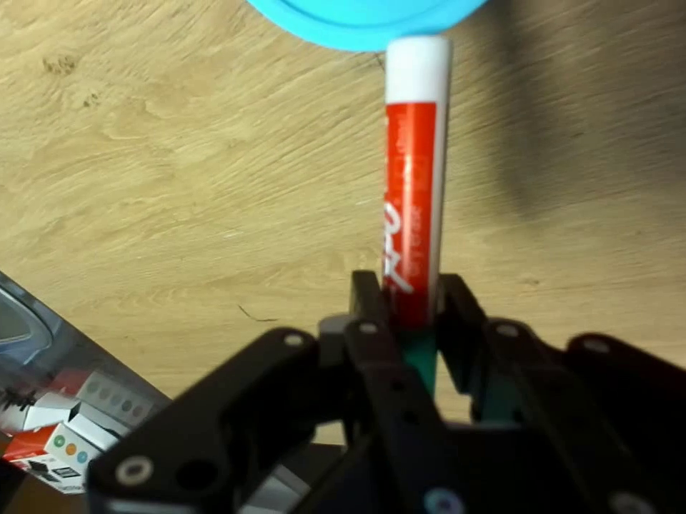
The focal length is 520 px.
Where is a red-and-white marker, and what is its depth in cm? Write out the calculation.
Position in the image: (416, 65)
Edges: (403, 327), (419, 36)
Apparent size = √((419 - 403)² + (327 - 36)²) = 291 px
Real size ≈ 7.9 cm
Depth = focal length × real size / apparent size = 520 × 7.9 / 291 = 14.1 cm
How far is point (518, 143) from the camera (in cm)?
26.3
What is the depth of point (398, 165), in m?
0.143
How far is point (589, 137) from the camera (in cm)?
24.9
